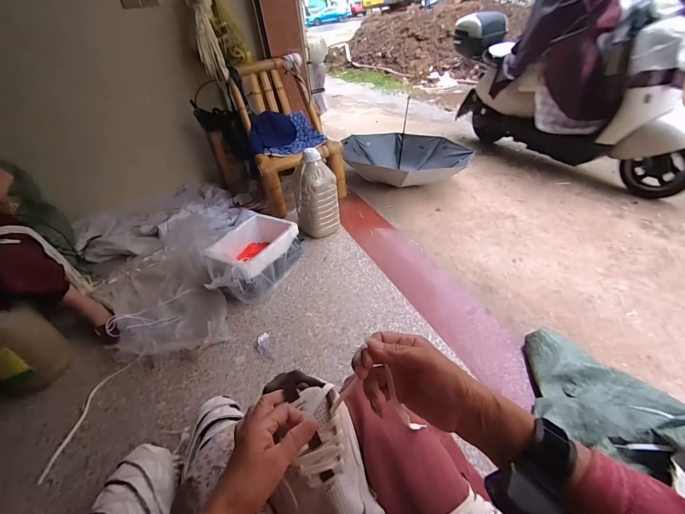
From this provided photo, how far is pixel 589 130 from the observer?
1913mm

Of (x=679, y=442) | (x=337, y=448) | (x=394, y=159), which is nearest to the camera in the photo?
(x=337, y=448)

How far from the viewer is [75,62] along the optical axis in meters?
1.549

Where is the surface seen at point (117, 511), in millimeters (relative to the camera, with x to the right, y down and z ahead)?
(-434, 491, 611)

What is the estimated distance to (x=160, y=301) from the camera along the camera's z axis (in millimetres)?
1188

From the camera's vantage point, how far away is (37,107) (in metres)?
1.414

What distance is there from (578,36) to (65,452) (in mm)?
2645

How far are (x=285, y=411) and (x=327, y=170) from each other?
1.162 meters

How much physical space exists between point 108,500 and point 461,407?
764 mm

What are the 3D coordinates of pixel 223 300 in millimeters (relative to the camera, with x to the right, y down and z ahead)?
(-445, 164, 1188)

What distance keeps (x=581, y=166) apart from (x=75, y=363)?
108.92 inches

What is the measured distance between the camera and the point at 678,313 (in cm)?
113.2

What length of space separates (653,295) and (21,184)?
2.593 metres

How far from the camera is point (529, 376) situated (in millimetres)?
916

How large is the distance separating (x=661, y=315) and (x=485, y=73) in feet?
6.427

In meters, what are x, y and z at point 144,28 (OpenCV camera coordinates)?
(-0.990, -1.143, 1.582)

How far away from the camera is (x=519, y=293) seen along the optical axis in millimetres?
1204

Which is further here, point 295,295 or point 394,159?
point 394,159

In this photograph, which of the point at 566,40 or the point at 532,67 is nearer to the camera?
the point at 566,40

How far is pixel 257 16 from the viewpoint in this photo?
162.8 centimetres

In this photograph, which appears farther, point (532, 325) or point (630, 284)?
point (630, 284)

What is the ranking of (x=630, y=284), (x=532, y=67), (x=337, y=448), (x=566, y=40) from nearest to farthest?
(x=337, y=448)
(x=630, y=284)
(x=566, y=40)
(x=532, y=67)

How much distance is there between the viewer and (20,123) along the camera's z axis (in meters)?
1.357
